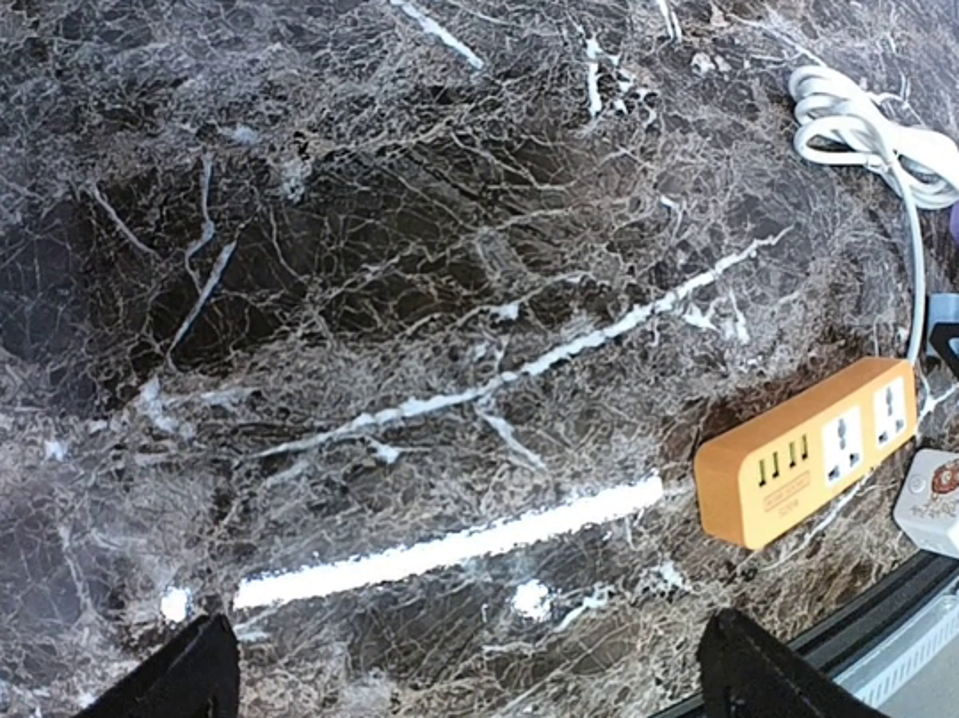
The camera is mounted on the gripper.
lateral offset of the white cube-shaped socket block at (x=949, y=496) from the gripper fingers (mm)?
307 mm to the right or so.
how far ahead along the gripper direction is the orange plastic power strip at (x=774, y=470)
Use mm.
Around 139 mm to go.
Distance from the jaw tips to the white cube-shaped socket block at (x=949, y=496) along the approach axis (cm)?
Close to 16.5 cm.
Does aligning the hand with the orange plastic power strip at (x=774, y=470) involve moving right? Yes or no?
yes
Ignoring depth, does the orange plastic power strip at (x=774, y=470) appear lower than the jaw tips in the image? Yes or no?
No.
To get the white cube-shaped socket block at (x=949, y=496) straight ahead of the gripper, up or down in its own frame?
It's down.
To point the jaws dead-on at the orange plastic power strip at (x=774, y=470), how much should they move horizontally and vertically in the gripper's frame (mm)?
It's 139 mm to the right and 71 mm down.
